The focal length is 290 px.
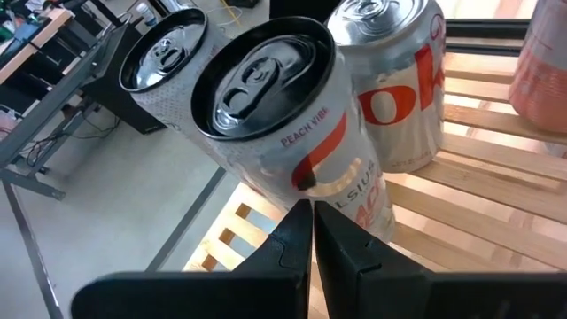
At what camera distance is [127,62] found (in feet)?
0.48

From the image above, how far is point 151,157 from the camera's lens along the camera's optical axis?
2.10 m

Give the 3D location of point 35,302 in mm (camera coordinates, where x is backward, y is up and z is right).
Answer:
(-1846, -911, -1623)

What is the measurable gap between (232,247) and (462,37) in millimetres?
471

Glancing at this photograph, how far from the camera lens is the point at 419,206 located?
20.2 cm

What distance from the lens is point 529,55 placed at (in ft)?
0.55

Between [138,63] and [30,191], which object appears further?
[30,191]

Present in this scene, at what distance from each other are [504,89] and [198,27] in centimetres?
22.4

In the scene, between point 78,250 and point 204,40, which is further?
point 78,250

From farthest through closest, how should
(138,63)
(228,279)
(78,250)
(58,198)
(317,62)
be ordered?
(58,198) → (78,250) → (138,63) → (317,62) → (228,279)

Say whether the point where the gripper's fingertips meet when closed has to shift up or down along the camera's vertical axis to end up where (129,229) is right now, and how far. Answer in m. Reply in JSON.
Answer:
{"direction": "down", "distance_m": 0.409}

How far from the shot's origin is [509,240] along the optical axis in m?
0.17

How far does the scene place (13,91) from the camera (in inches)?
82.61

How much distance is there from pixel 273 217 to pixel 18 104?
111.13 inches

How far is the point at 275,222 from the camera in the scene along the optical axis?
0.25m

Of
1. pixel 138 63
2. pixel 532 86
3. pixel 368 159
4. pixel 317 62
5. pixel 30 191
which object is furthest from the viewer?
pixel 30 191

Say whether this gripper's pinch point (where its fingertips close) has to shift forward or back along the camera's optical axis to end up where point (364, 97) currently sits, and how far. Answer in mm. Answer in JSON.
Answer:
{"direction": "forward", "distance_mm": 39}

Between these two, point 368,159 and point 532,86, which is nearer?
point 368,159

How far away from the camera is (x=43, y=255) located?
81.12 inches

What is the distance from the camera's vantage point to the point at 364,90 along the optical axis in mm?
144

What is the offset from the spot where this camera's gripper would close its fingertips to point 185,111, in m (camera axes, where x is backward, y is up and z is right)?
(-0.026, 0.043, -0.058)

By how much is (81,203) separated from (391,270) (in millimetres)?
2679

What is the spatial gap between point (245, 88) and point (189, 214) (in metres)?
1.70

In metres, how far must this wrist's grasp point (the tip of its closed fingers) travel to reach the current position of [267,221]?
0.15

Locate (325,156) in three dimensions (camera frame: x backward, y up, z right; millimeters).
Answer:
(-100, 2, 14)

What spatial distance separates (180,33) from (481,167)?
0.21 metres

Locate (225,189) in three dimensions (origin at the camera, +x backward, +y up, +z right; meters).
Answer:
(-1.651, -0.155, -0.347)
